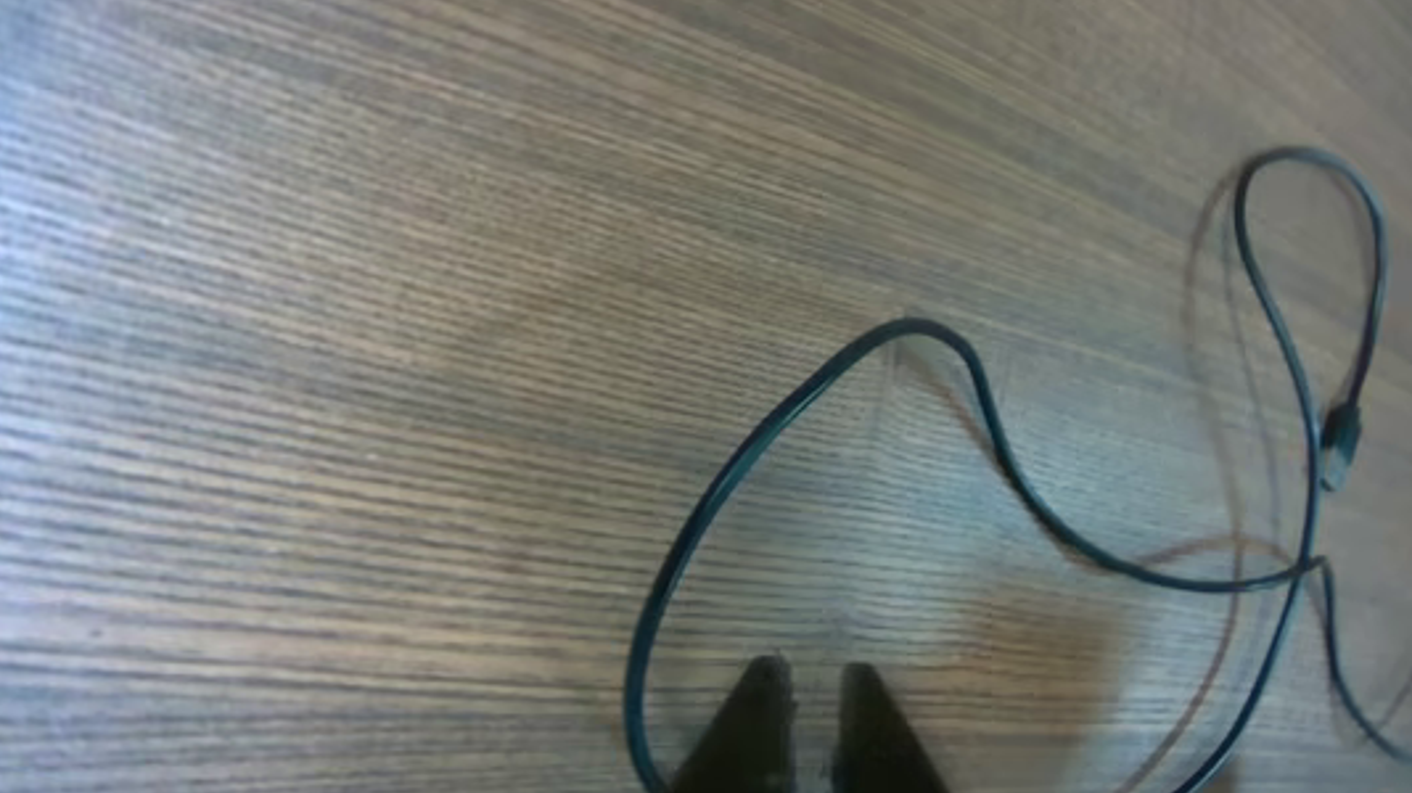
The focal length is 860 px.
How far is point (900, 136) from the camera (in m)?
0.212
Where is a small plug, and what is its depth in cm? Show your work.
Location: (1341, 426)
Edges: (1340, 405), (1340, 485)
Size in the image = 485 - 405 = 80 px
True size: about 3.0 cm
Distance = focal length * true size / size in the image = 860 * 3.0 / 80 = 32.2 cm
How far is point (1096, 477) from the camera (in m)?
0.248
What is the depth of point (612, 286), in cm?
17.3
